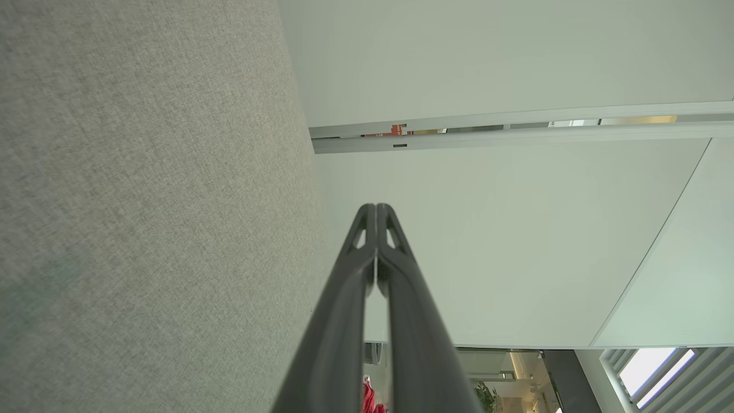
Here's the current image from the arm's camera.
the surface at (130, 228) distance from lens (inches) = 5.5
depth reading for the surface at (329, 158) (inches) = 30.1
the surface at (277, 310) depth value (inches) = 10.9
